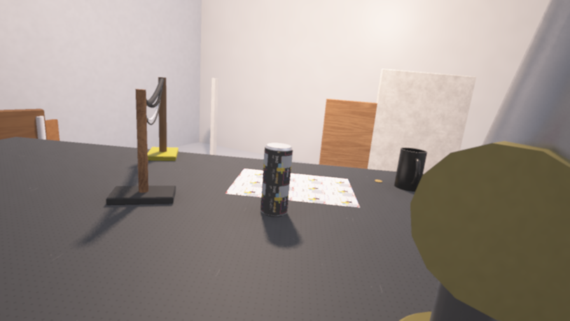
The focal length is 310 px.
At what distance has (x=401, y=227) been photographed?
1.920 ft

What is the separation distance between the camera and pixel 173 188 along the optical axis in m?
0.65

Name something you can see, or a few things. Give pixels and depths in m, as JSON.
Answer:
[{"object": "can", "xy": [276, 179], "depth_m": 0.561}, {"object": "mug", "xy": [410, 168], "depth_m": 0.798}]

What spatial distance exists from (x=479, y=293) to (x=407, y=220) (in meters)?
0.45

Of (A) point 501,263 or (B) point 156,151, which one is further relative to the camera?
(B) point 156,151

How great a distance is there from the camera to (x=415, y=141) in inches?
90.36

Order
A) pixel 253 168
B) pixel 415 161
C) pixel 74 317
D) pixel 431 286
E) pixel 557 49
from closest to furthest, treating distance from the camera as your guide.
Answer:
1. pixel 557 49
2. pixel 74 317
3. pixel 431 286
4. pixel 415 161
5. pixel 253 168

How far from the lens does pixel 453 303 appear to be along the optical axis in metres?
0.22

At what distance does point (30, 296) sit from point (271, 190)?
0.35m

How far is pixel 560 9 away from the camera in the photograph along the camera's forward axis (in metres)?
0.17

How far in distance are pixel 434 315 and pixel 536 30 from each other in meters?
0.21

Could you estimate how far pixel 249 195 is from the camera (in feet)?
2.23

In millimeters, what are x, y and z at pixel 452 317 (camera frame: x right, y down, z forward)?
(122, 114, 224)

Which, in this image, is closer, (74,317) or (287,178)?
(74,317)

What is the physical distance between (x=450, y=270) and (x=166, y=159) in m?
0.83

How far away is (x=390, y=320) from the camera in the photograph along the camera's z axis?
13.50 inches

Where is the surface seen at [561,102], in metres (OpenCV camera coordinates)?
(0.148, -0.031, 0.165)

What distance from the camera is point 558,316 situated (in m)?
0.16
